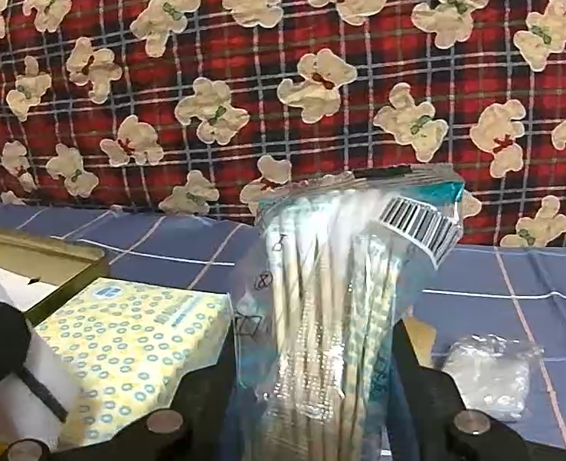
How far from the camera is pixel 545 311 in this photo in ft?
1.089

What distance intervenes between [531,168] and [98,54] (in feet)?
1.555

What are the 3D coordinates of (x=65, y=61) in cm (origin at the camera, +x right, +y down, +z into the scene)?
(-24.9, -18.7, 46.9)

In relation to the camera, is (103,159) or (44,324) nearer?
(44,324)

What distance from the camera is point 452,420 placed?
0.258ft

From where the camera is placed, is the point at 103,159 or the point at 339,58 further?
the point at 103,159

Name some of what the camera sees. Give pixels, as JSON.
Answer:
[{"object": "small clear plastic packet", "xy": [488, 372]}, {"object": "yellow ring-patterned tissue pack", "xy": [131, 349]}]

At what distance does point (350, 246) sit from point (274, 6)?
14.60 inches

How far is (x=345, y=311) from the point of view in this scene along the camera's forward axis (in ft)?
0.336

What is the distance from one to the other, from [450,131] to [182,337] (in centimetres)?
33.9

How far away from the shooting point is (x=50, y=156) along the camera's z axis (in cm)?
52.9

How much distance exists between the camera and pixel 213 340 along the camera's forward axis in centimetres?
24.4

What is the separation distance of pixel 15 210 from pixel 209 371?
56.7cm

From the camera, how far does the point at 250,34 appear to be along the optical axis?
0.426 metres

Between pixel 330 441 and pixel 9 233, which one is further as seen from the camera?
pixel 9 233

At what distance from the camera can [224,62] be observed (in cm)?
44.2

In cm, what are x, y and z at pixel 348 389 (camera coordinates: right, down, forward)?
(1.3, 3.3, 9.4)

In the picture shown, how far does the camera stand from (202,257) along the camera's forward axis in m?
0.437
